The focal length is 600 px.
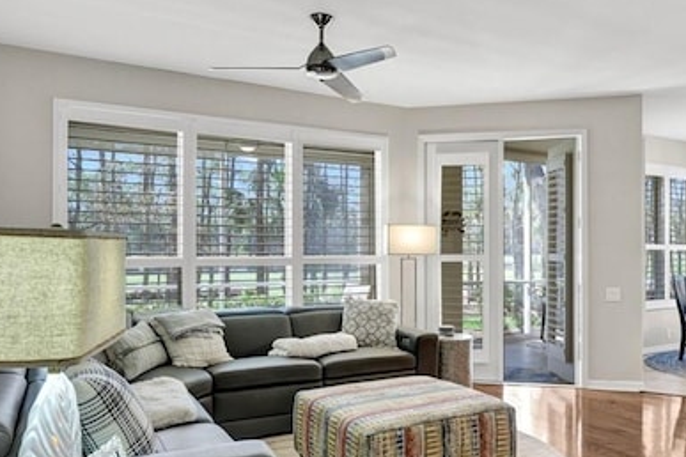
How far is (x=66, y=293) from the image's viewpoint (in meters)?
1.24

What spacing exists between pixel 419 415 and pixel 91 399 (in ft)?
4.93

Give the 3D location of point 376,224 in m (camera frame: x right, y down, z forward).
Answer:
(0.36, -0.04, 6.11)

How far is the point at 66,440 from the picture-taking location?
1.40m

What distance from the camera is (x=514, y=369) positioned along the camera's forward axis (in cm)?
639

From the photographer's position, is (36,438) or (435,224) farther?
(435,224)

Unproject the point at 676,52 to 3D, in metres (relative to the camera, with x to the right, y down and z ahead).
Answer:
(2.47, -1.31, 4.21)

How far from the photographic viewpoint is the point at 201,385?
4.05 meters

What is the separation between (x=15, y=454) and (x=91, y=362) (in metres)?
0.71

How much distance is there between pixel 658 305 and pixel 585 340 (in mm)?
2718

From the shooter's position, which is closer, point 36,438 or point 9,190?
point 36,438

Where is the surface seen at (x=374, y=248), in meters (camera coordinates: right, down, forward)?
(0.34, 0.21, 6.10)

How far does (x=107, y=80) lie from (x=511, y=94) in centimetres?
346

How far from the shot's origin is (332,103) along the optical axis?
594cm

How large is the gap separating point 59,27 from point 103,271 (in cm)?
351

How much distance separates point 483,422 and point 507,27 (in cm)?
251

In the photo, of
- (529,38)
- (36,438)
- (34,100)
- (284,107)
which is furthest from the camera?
(284,107)

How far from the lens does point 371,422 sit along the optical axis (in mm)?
2921

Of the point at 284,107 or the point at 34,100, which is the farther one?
the point at 284,107

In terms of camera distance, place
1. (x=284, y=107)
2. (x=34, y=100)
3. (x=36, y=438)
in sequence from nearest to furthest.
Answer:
(x=36, y=438) < (x=34, y=100) < (x=284, y=107)

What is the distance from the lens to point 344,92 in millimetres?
4083

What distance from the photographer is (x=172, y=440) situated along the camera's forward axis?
2.85m

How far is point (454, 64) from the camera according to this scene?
4.71 meters
